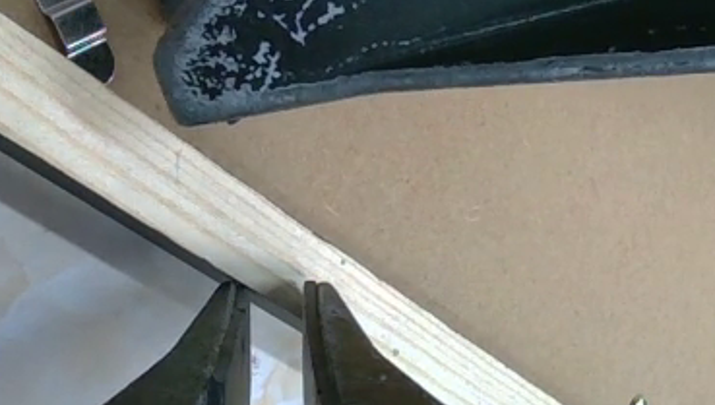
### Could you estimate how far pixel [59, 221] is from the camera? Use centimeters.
14.3 centimetres.

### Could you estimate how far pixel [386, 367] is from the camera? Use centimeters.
10.4 centimetres.

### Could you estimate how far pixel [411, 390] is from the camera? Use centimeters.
9.7 centimetres.

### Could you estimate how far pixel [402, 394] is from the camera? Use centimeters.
9.5 centimetres.

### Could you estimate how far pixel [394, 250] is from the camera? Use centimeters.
17.7 centimetres.

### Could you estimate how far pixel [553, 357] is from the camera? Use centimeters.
21.1 centimetres.

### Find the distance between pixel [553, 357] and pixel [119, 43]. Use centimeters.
13.2 centimetres.

